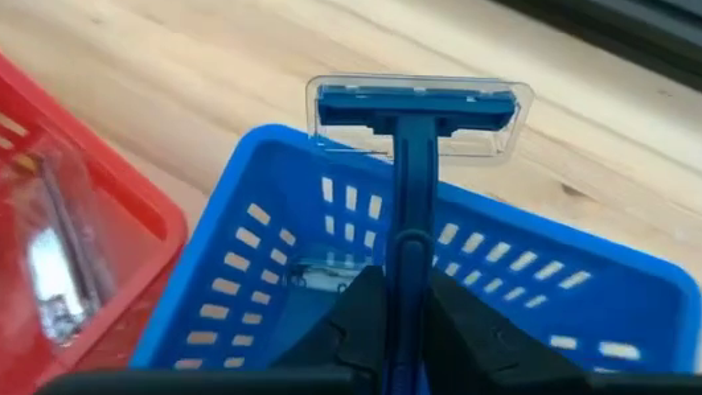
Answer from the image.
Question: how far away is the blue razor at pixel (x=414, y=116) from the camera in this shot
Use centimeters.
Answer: Approximately 8.9 cm.

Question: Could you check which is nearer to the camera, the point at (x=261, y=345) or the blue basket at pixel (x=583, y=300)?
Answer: The blue basket at pixel (x=583, y=300), it seems.

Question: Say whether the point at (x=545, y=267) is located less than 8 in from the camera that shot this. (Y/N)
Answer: Y

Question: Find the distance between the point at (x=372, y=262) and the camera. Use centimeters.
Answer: Somewhere near 14.4 cm.

